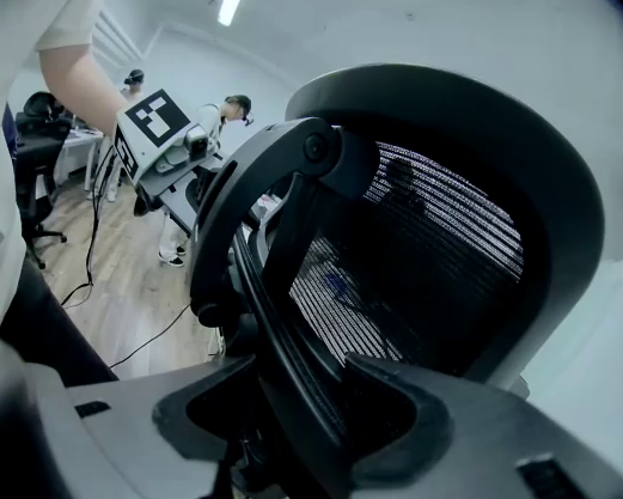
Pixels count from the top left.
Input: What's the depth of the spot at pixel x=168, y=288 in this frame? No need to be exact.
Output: Around 113 cm
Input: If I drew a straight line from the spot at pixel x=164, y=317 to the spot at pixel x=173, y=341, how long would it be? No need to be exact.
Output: Around 19 cm
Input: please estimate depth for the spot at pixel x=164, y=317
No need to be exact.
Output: Around 94 cm
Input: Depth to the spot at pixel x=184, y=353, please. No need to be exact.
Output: Around 85 cm
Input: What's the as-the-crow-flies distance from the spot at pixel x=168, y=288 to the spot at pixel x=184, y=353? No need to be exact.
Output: Around 55 cm
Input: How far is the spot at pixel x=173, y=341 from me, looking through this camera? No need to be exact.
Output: Around 86 cm
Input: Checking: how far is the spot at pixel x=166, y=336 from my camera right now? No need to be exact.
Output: Around 85 cm
